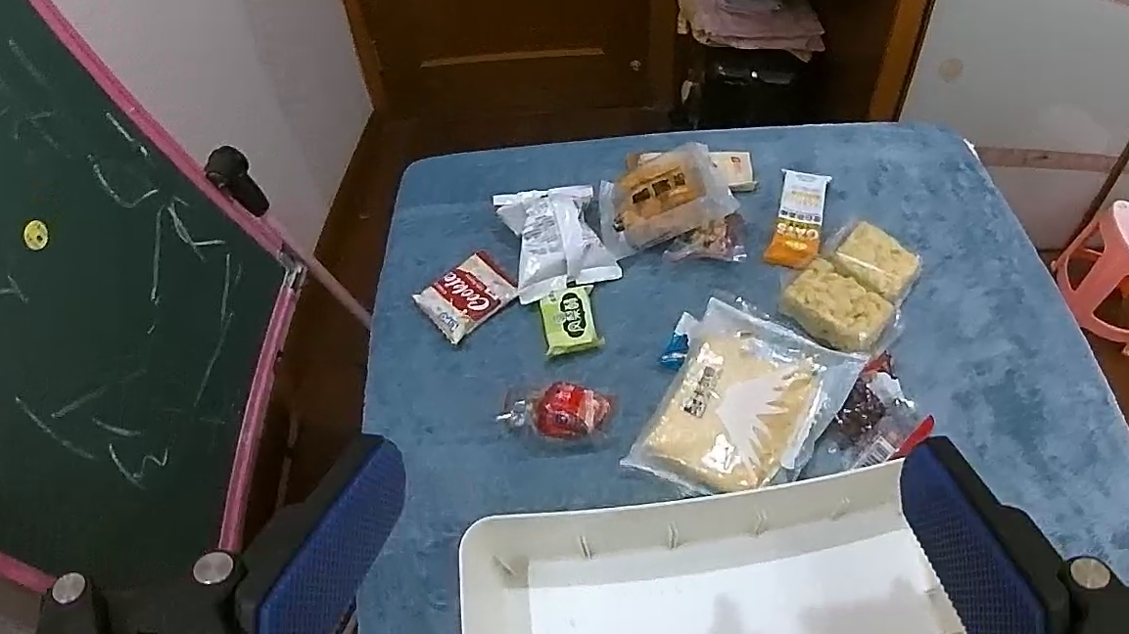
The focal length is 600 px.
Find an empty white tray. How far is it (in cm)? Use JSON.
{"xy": [494, 549], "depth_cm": 34.0}
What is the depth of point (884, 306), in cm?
48.3
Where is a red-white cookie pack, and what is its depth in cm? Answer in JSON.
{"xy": [465, 296], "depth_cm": 50.4}
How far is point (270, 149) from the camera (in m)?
1.112
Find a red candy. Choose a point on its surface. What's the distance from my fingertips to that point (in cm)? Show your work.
Where the fingertips would meet: pixel (644, 430), depth ~ 13.1 cm
Red candy: pixel (565, 409), depth ~ 42.3 cm
Ahead = object depth - fingertip depth = 42.3 - 13.1 = 29.2 cm
Right of the fingertips ~ -5.7 cm
Down from the fingertips ~ 6.3 cm
Straight-line distance = sqrt(ahead**2 + right**2 + down**2) = sqrt(29.2**2 + (-5.7)**2 + 6.3**2) = 30.4 cm
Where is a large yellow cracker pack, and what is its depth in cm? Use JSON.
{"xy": [734, 412], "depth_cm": 41.7}
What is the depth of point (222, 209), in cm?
60.0
